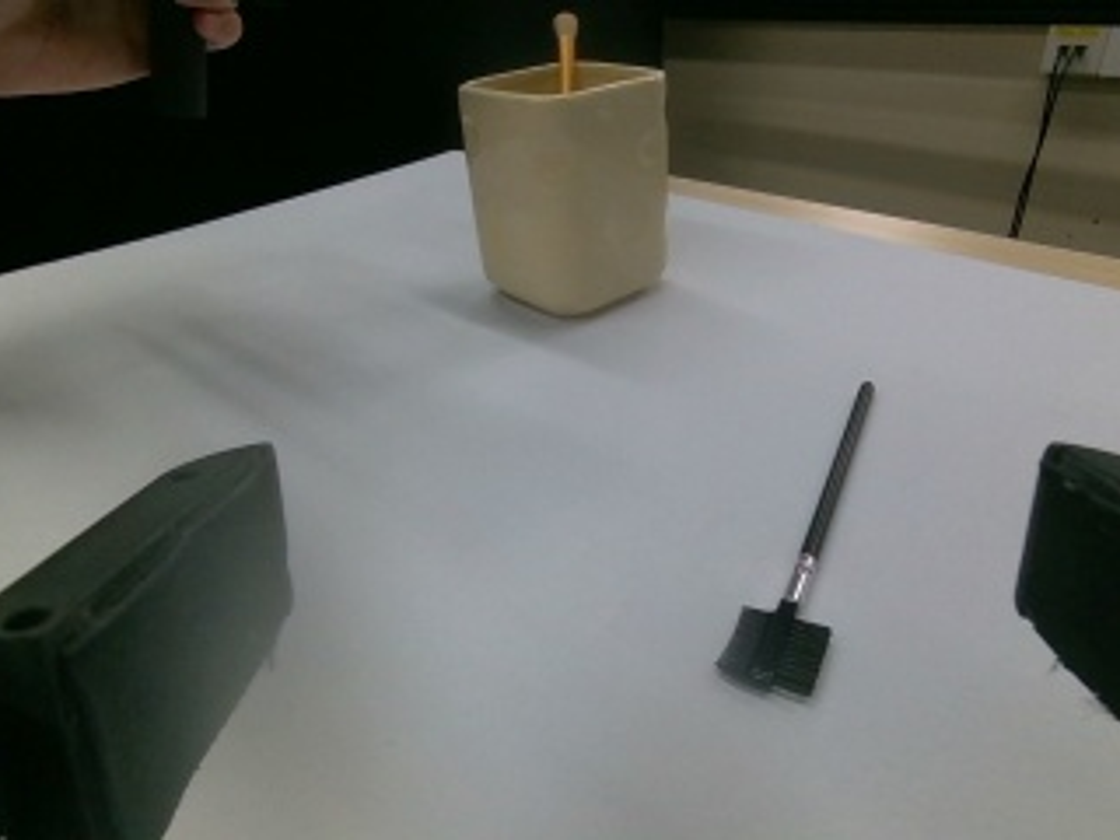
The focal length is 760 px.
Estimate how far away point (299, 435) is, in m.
0.320
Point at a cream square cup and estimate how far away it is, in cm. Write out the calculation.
Position in the image: (565, 148)
Edges: (561, 95), (576, 312)
Size in the image = sqrt((576 - 561)**2 + (312 - 95)**2) = 218 px
Physical size ~ 10.2 cm
Depth = focal length * physical size / size in the image = 760 * 10.2 / 218 = 35.6 cm
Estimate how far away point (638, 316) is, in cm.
39.4
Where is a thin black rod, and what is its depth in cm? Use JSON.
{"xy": [866, 390], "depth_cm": 31.1}
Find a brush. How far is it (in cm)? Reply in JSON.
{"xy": [771, 656], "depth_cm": 20.4}
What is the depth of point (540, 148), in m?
0.342
